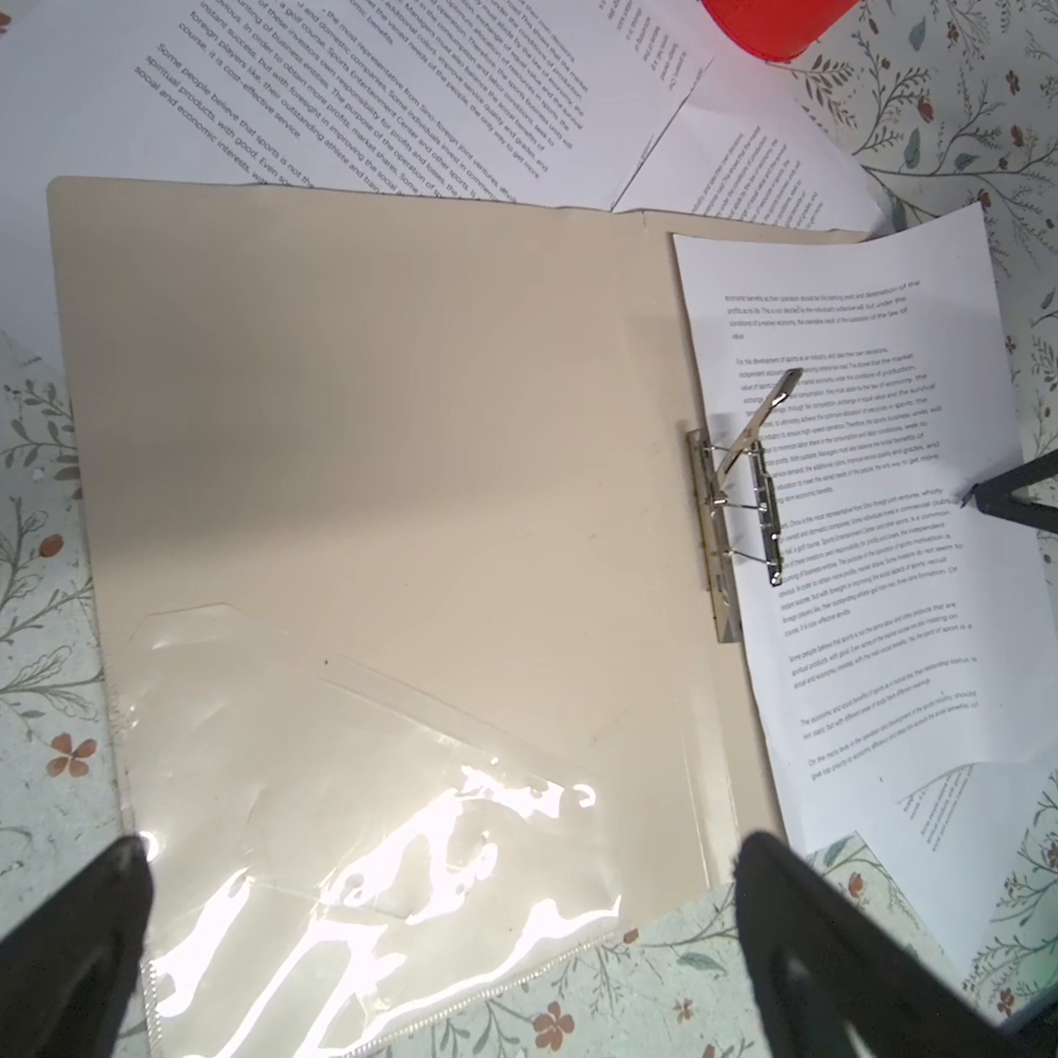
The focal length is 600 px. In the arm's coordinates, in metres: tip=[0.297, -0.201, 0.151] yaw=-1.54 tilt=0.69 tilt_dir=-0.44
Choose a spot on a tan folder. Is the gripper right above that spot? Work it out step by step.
Tan folder: at (373, 439)
Going straight down, the gripper lands at: (306, 726)
Error right in the picture ≈ 0.023 m
Error up in the picture ≈ 0.102 m
Picture right, in the arm's axes = (cos(yaw), sin(yaw)) = (cos(-1.54), sin(-1.54)) = (0.031, -1.000)
Picture up, in the arm's axes = (-sin(yaw), cos(yaw)) = (1.000, 0.031)
Move = error right × picture right + error up × picture up = 0.023 × (0.031, -1.000) + 0.102 × (1.000, 0.031) = (0.103, -0.020) m
Goal = tip + move = (0.297, -0.201) + (0.103, -0.020) = (0.400, -0.221) m
Distance to move = √(0.103² + (-0.020)²) = 0.105 m
Lined up (within 0.02 m)? 0.105 ≥ 0.02, so no
